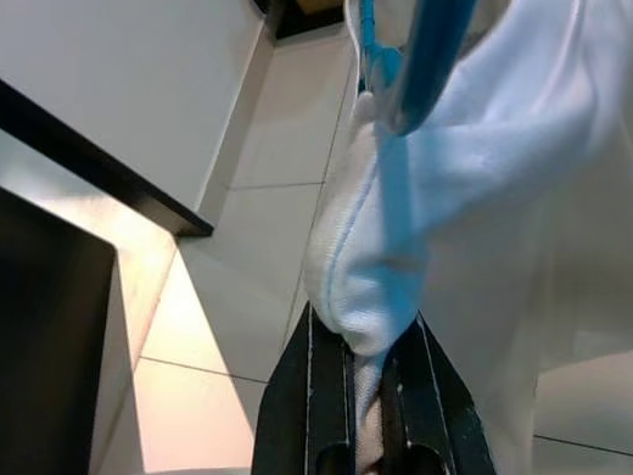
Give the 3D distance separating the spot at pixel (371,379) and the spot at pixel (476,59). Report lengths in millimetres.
approximately 57 mm
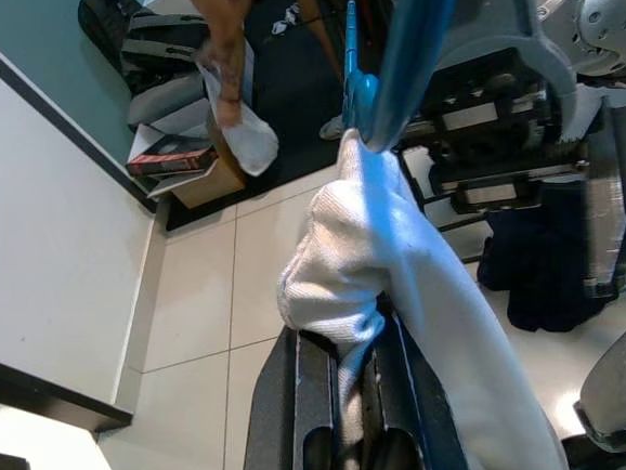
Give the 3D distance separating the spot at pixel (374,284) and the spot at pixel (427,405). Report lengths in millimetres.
approximately 22 mm
